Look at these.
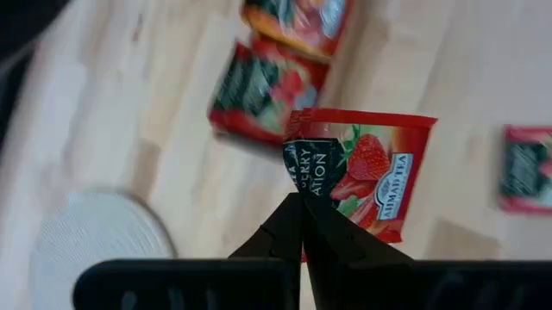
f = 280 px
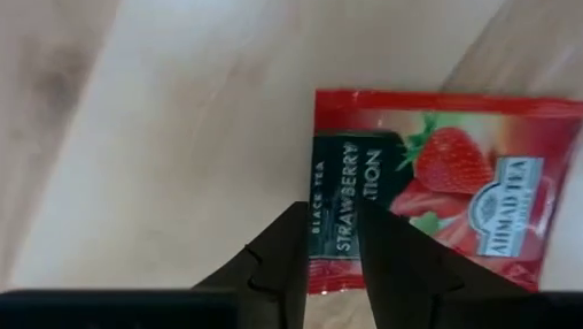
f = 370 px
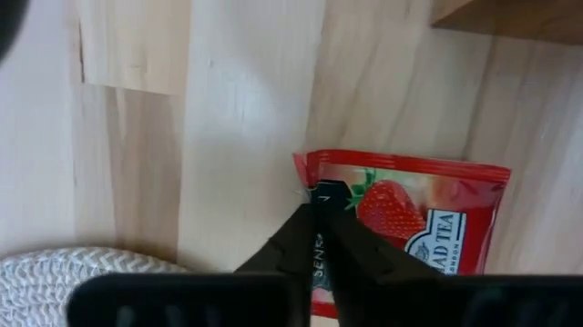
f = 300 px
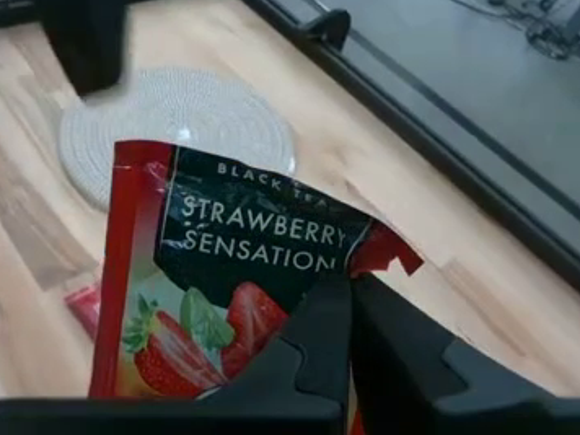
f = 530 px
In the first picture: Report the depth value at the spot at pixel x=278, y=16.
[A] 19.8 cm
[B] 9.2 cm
A
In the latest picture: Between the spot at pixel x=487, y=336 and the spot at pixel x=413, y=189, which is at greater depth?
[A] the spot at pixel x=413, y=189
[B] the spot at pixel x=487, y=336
A
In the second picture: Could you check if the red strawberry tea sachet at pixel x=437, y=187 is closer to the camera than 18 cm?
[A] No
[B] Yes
B
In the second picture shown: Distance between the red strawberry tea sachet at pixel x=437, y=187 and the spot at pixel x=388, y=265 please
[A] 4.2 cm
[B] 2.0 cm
A
